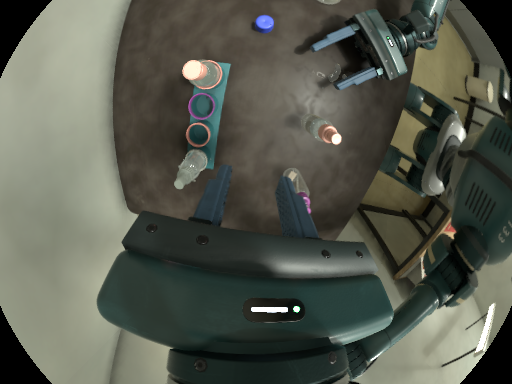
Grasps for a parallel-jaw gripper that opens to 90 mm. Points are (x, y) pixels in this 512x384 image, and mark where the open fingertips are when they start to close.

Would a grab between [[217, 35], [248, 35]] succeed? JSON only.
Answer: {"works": false, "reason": "misses"}

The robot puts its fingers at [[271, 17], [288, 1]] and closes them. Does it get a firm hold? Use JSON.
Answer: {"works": false, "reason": "misses"}

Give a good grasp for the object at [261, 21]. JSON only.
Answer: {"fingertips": [[248, 24], [279, 28]]}

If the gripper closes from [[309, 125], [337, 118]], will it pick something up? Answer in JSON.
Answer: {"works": false, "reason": "slips"}

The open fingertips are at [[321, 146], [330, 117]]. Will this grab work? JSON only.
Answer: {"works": true}

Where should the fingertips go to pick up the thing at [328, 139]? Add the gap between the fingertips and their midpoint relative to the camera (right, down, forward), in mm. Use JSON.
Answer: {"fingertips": [[323, 112], [326, 150]], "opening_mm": 55, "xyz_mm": [93, -80, 203]}

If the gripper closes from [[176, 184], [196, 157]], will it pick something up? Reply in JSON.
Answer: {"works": true}

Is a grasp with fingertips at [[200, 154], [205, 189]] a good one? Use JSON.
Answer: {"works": false, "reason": "misses"}

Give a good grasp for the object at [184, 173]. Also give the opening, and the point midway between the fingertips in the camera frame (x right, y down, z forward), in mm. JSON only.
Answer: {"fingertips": [[174, 169], [199, 174]], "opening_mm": 39, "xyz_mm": [-100, -29, 228]}

